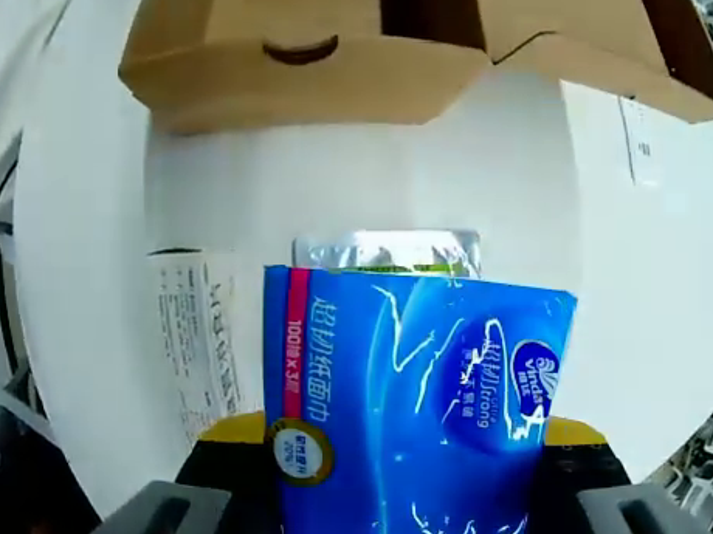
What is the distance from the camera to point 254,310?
0.189m

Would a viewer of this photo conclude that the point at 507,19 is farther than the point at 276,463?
Yes

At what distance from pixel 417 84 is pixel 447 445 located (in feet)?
0.469

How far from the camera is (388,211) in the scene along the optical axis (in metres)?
0.197

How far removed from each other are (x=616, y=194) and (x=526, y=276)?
0.443 ft

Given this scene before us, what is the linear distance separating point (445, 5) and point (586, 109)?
181 mm

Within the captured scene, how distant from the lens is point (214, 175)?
0.181 m

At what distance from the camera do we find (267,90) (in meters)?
0.132

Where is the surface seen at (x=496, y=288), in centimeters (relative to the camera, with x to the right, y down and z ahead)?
(3.6, 0.6, 7.9)

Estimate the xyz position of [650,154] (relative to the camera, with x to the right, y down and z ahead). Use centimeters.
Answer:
(31.2, -12.7, 23.0)

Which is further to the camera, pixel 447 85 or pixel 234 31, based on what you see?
pixel 234 31

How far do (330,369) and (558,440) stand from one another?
70 millimetres

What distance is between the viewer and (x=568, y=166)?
213 mm

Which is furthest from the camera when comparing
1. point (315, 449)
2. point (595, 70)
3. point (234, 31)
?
point (234, 31)

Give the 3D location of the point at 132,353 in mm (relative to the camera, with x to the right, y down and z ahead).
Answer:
(-154, 57, 179)

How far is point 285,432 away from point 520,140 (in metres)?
0.234

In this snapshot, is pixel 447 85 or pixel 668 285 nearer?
pixel 447 85

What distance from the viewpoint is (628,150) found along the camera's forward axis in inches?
8.81

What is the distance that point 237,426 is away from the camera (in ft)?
0.288

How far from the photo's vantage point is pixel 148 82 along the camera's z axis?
0.101 metres

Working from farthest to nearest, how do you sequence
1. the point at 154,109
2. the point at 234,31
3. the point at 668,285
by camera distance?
the point at 668,285 → the point at 234,31 → the point at 154,109

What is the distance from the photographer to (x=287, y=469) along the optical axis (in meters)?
0.070

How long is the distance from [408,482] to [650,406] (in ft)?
1.367
